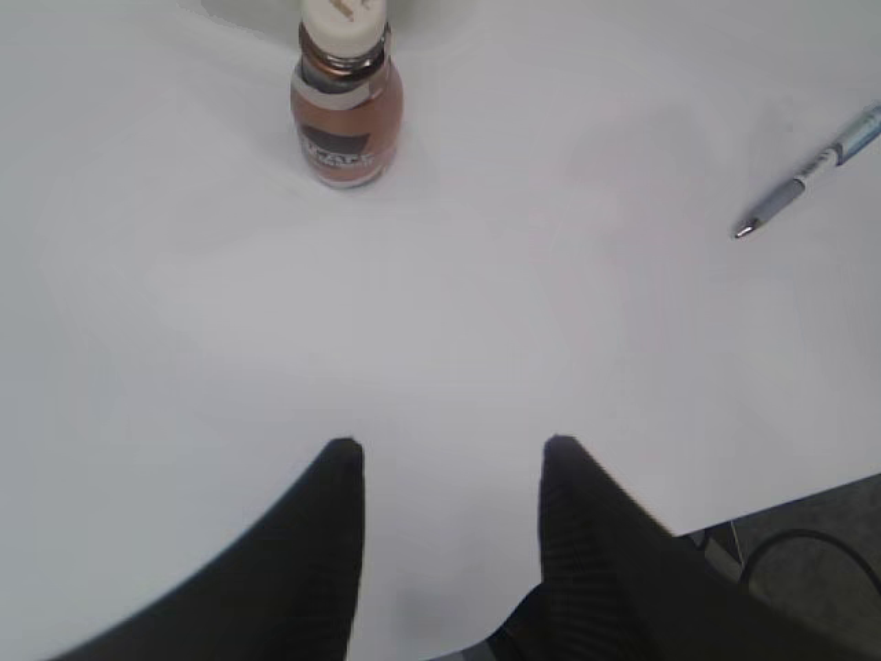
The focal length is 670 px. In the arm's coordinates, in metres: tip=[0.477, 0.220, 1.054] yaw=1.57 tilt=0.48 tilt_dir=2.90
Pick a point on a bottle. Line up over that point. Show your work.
Bottle: pixel (347, 90)
Spot straight below the gripper: (387, 406)
Error right in the image ≈ -0.025 m
Error up in the image ≈ 0.143 m
Image right, in the arm's axes = (cos(yaw), sin(yaw)) = (cos(1.57), sin(1.57)) = (0.001, 1.000)
Image up, in the arm's axes = (-sin(yaw), cos(yaw)) = (-1.000, 0.001)
Move = error right × image right + error up × image up = -0.025 × (0.001, 1.000) + 0.143 × (-1.000, 0.001) = (-0.143, -0.025) m
New position = tip + move = (0.477, 0.220) + (-0.143, -0.025) = (0.334, 0.195) m
Distance to move = √((-0.143)² + (-0.025)²) = 0.145 m
Lined up to begin with (within 0.02 m)? 0.145 ≥ 0.02, so no
